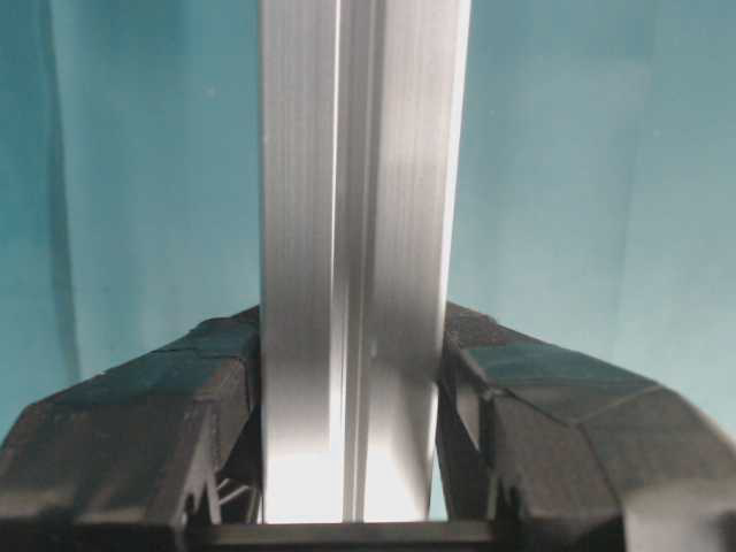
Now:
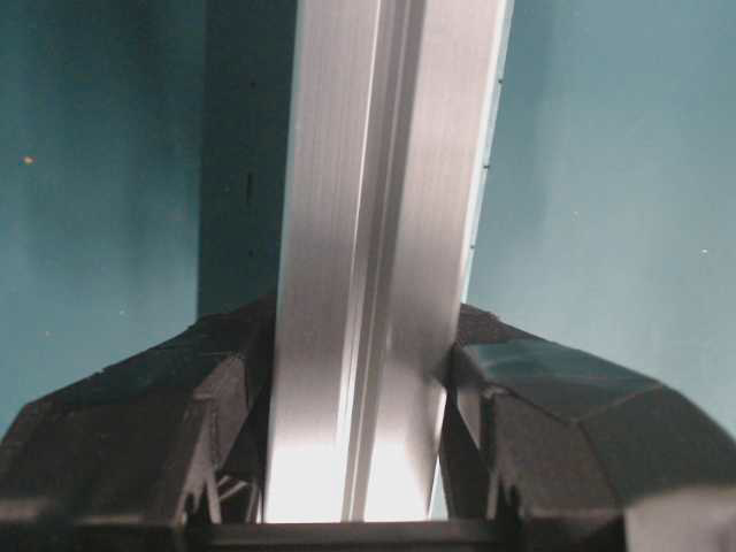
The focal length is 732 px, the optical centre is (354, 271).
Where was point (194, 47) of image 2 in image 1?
hidden
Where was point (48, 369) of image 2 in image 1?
[234, 208]
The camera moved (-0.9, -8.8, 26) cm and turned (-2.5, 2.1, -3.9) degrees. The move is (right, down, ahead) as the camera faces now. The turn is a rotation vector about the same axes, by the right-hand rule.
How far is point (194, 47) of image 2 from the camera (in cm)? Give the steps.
In image 1: hidden, so can't triangulate
Estimated depth ≈ 16.5 cm
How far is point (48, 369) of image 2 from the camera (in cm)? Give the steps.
In image 1: (234, 208)
Lens distortion: small
Without the rotation = (234, 208) rotated by (2.5, -2.1, 3.9) degrees = (211, 166)
Shift in y = 166 - 369 = -203 px
Pixels from centre = 166 - 271 = -105 px
Depth = (focal length * move down - pixels from centre * move ahead) / shift = (732 * (-8.8) - (-105) * 26) / (-203) = (-6441.6 - (-2730)) / (-203) = -3711.6 / (-203) = 18.3 cm
